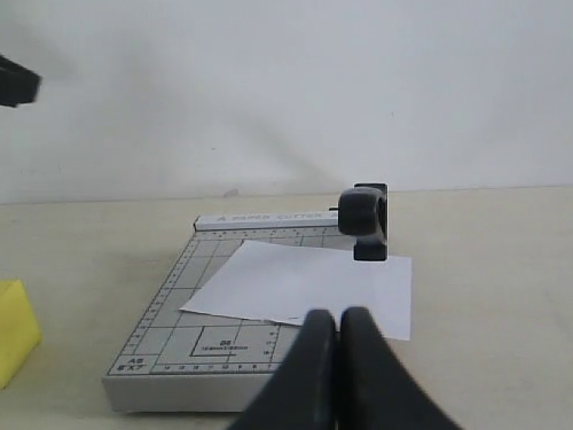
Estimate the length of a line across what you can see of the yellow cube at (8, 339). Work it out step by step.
Actual size ≈ 8.0 cm
Opposite edges: (8, 281), (8, 383)
Size in the image = 383 − 281 = 102 px
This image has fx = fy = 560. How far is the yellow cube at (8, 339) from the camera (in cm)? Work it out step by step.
Distance = focal length × actual size / size in the image = 560 × 8.0 / 102 = 43.9 cm
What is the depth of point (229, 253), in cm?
52.8
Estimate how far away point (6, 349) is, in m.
0.450
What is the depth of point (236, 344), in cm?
40.8
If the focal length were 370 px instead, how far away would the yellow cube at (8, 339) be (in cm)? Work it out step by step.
Distance = focal length × actual size / size in the image = 370 × 8.0 / 102 = 29.0 cm
